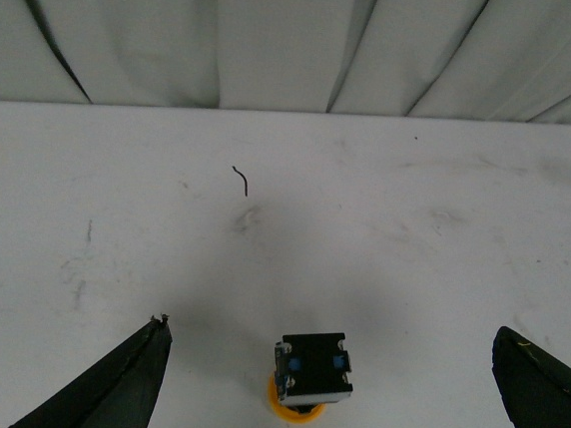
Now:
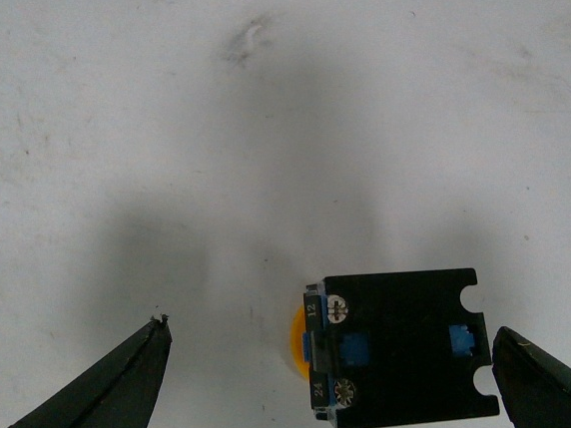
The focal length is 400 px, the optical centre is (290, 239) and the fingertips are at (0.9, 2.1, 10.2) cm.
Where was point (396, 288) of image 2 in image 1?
[311, 340]
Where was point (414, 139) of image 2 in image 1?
[340, 275]
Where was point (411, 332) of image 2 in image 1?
[318, 358]
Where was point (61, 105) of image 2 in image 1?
[139, 254]
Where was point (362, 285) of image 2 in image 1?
[298, 338]
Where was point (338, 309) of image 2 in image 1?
[288, 348]
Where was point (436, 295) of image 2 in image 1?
[328, 343]
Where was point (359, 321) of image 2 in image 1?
[296, 353]
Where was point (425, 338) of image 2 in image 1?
[324, 361]
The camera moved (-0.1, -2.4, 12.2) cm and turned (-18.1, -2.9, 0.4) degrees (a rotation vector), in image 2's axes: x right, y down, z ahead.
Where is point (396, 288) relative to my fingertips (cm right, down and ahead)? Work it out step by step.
In image 1: (311, 340)
Lens distortion: small
Corrected for the turn = (311, 340) rotated by (18.1, 2.9, -0.4) degrees = (331, 211)
Parallax in y = 211 − 288 = -77 px
Pixels from centre = 211 − 239 = -28 px
Depth = (focal length × move down − pixels from centre × move ahead) / parallax = (400 × (-2.4) − (-28) × 12.2) / (-77) = (-960 − (-341.6)) / (-77) = -618.4 / (-77) = 8.0 cm
Right of the camera = (x − centre x) × depth / focal length = (396 − 290) × 8.0 / 400 = 2.1 cm
Down from the camera = (y − centre y) × depth / focal length = (288 − 239) × 8.0 / 400 = 1.0 cm
Offset = (right, down, depth) − fingertips = (2.1, 1.0, 8.0) − (0.9, 2.1, 10.2) = (1.2, -1.1, -2.2) cm
Between the fingers? no
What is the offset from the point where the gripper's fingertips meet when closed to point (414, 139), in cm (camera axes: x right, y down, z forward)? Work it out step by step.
In image 1: (340, 275)
Lens distortion: small
Corrected for the turn = (340, 275) rotated by (18.1, 2.9, -0.4) degrees = (362, 146)
Parallax in x = 362 − 414 = -52 px
Pixels from centre = 362 − 290 = 72 px
Depth = (focal length × move right − pixels from centre × move ahead) / parallax = (400 × (-0.1) − 72 × 12.2) / (-52) = (-40 − 878.4) / (-52) = -918.4 / (-52) = 17.7 cm
Right of the camera = (x − centre x) × depth / focal length = (414 − 290) × 17.7 / 400 = 5.5 cm
Down from the camera = (y − centre y) × depth / focal length = (139 − 239) × 17.7 / 400 = -4.4 cm
Offset = (right, down, depth) − fingertips = (5.5, -4.4, 17.7) − (0.9, 2.1, 10.2) = (4.6, -6.5, 7.5) cm
Between the fingers? no
